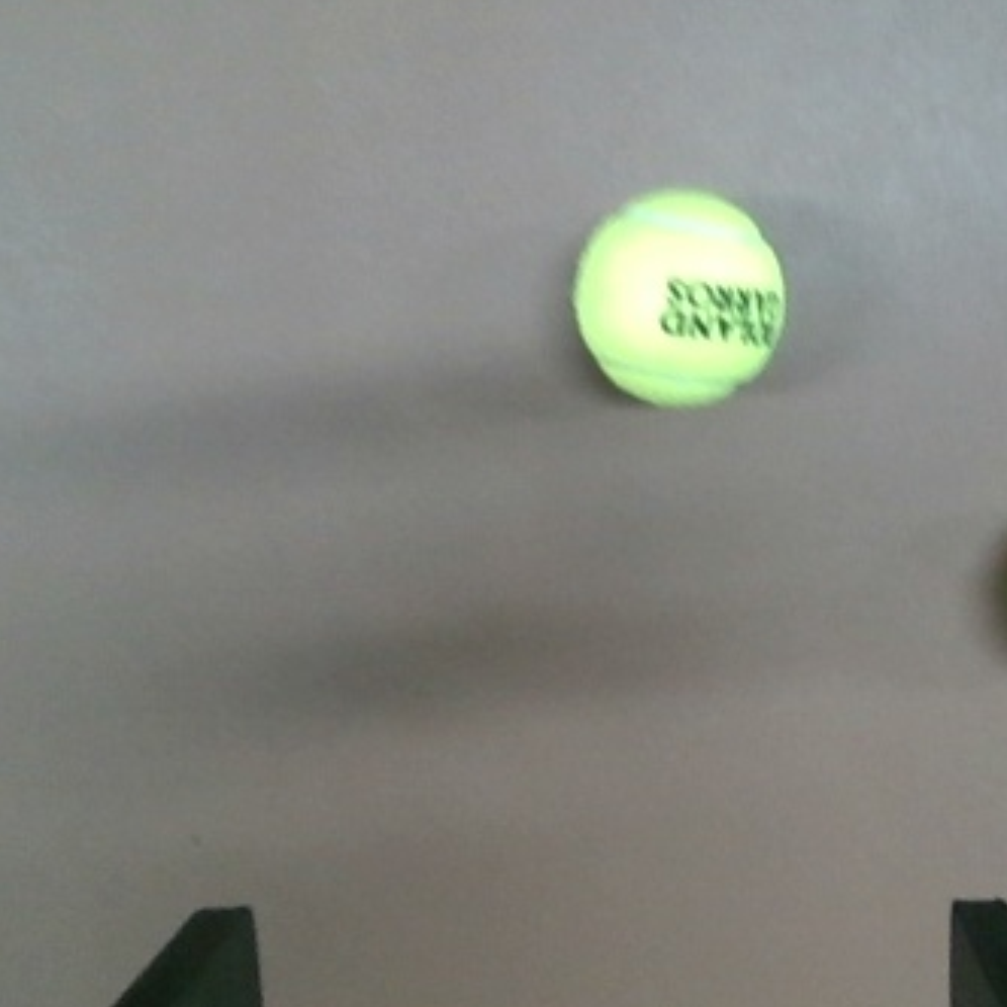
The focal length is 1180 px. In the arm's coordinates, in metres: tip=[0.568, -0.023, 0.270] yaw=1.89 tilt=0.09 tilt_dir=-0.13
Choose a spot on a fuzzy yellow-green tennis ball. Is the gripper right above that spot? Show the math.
Fuzzy yellow-green tennis ball: at (680, 280)
Spot straight below the gripper: (673, 518)
Error right in the image: about 0.006 m
Error up in the image: about 0.086 m
Image right, in the arm's axes = (cos(yaw), sin(yaw)) = (cos(1.89), sin(1.89)) = (-0.314, 0.949)
Image up, in the arm's axes = (-sin(yaw), cos(yaw)) = (-0.949, -0.314)
Move = error right * image right + error up * image up = 0.006 * (-0.314, 0.949) + 0.086 * (-0.949, -0.314) = (-0.083, -0.021) m
Goal = tip + move = (0.568, -0.023) + (-0.083, -0.021) = (0.485, -0.044) m
Length of the move = sqrt((-0.083)^2 + (-0.021)^2) = 0.086 m
Lined up (within 0.02 m)? 0.086 >= 0.02, so no
